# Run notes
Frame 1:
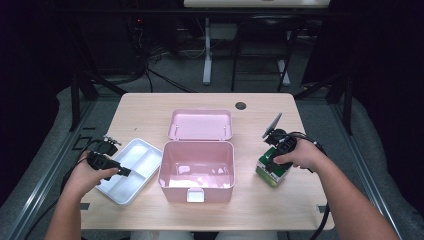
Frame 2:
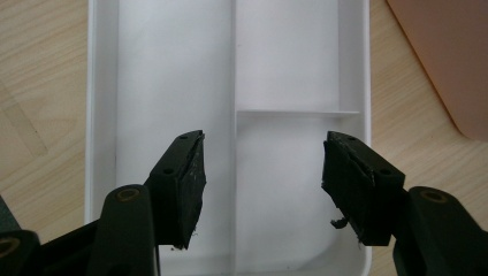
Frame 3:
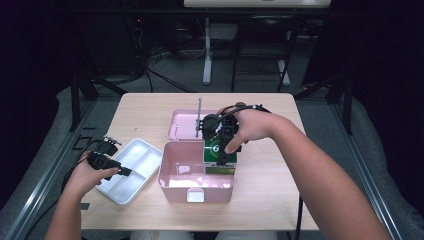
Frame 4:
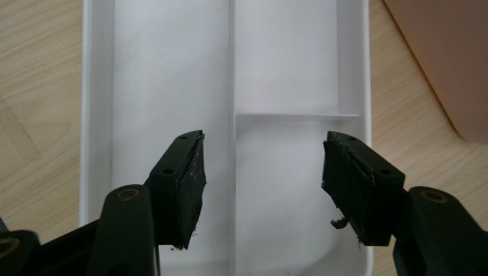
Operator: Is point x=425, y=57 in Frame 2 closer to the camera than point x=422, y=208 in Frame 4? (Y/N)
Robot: N
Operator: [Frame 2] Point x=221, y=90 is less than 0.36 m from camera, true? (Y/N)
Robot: Y
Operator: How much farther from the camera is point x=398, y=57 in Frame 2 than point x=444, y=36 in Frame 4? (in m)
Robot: 0.028
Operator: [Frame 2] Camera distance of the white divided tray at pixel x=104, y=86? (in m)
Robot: 0.156
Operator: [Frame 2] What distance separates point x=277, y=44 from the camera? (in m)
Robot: 0.169
